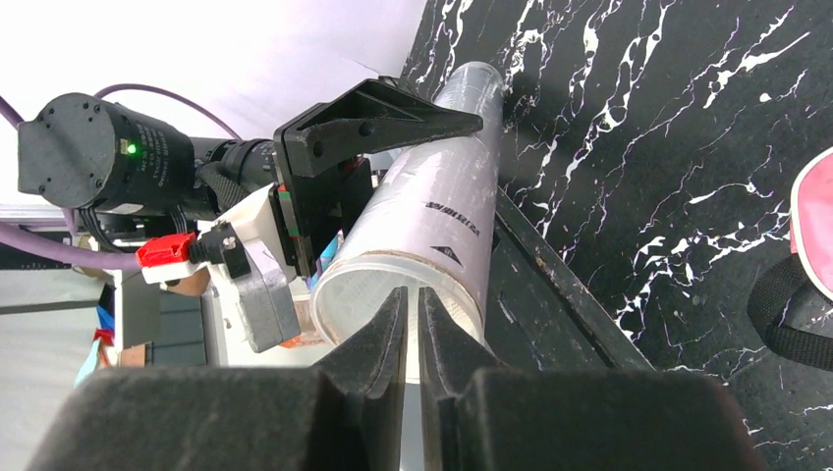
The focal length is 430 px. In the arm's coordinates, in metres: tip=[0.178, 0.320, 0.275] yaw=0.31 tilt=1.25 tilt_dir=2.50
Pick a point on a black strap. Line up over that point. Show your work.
Black strap: pixel (805, 347)
Where the gripper would land: (756, 276)
Offset right in the image ≈ 0.024 m
Offset up in the image ≈ -0.042 m
Image right, in the arm's axes = (cos(yaw), sin(yaw)) = (cos(0.31), sin(0.31)) = (0.952, 0.305)
Image up, in the arm's axes = (-sin(yaw), cos(yaw)) = (-0.305, 0.952)
Move = offset right × image right + offset up × image up = 0.024 × (0.952, 0.305) + (-0.042) × (-0.305, 0.952) = (0.036, -0.033) m
Target = tip + move = (0.178, 0.320) + (0.036, -0.033) = (0.214, 0.287) m
Length of the move = √(0.036² + (-0.033)²) = 0.049 m
Lined up already (within 0.02 m)? 0.049 ≥ 0.02, so no
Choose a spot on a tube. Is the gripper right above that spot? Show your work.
Tube: pixel (417, 242)
Where the gripper would land: (756, 276)
Offset right in the image ≈ -0.004 m
Offset up in the image ≈ 0.019 m
Image right, in the arm's axes = (cos(yaw), sin(yaw)) = (cos(0.31), sin(0.31)) = (0.952, 0.305)
Image up, in the arm's axes = (-sin(yaw), cos(yaw)) = (-0.305, 0.952)
Move = offset right × image right + offset up × image up = -0.004 × (0.952, 0.305) + 0.019 × (-0.305, 0.952) = (-0.010, 0.017) m
Target = tip + move = (0.178, 0.320) + (-0.010, 0.017) = (0.168, 0.337) m
Length of the move = √((-0.010)² + 0.017²) = 0.01972 m
Lined up (within 0.02 m)? 0.01972 < 0.02, so yes
